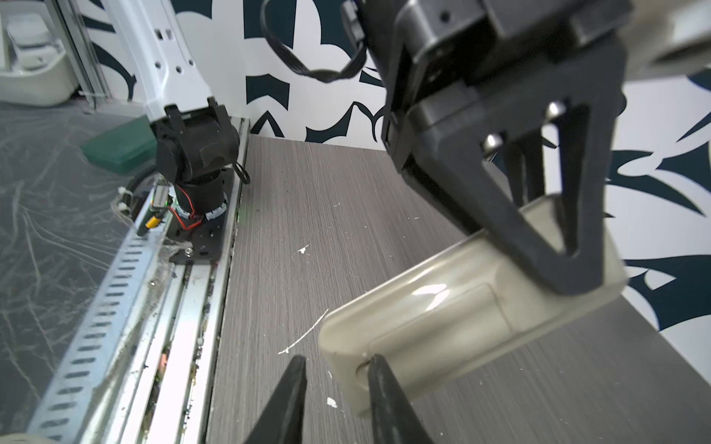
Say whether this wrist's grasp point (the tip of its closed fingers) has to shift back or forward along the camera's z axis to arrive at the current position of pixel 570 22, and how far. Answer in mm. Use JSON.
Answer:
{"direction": "back", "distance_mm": 21}

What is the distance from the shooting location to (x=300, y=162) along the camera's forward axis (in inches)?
21.52

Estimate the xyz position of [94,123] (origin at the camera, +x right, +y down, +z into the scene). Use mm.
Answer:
(-466, -181, 474)

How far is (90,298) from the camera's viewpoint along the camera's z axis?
0.27 meters

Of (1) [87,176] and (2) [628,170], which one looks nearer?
(1) [87,176]

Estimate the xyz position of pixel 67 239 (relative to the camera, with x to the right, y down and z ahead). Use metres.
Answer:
(-0.338, 0.017, 0.309)

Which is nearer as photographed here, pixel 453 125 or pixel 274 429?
pixel 274 429

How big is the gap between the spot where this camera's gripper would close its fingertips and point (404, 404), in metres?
0.03

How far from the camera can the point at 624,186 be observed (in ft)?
1.68

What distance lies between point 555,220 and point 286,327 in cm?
27.8

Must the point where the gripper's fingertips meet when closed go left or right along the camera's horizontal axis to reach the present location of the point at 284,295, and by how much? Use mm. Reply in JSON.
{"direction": "left", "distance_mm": 72}

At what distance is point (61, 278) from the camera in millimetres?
278

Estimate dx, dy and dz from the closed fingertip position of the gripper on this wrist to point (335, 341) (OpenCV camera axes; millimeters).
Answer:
(-1, -3, 14)

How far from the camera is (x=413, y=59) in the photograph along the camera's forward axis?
7.4cm

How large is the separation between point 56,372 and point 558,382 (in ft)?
1.84

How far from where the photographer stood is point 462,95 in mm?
85

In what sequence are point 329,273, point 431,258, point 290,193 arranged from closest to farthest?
point 431,258
point 329,273
point 290,193

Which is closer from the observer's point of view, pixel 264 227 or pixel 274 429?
pixel 274 429

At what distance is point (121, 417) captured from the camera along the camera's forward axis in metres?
0.21

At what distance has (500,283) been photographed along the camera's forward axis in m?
0.10

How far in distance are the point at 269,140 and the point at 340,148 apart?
170 mm

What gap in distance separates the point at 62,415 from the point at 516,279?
1.135ft

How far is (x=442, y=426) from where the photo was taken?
10.45 inches

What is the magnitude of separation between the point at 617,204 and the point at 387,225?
0.50 metres

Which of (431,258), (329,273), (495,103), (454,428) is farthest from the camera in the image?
(329,273)

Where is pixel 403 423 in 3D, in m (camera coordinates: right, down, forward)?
(0.016, 0.046, 0.061)

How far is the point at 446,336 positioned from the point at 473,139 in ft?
0.24
